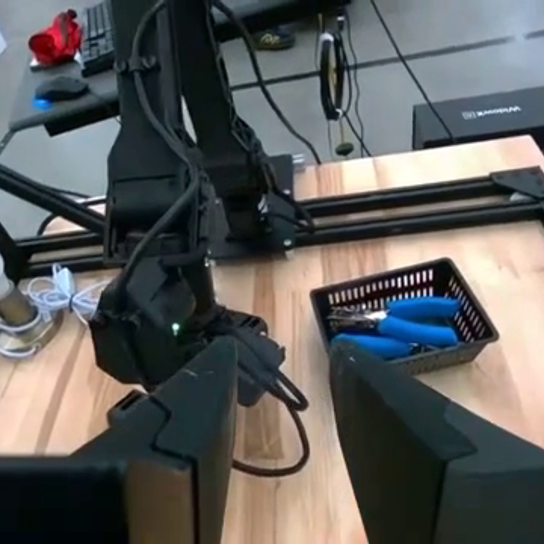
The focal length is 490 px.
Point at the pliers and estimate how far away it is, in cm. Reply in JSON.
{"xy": [390, 331], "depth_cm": 49.1}
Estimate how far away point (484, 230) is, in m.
0.614
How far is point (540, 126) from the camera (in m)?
1.734
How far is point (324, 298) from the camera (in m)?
0.542
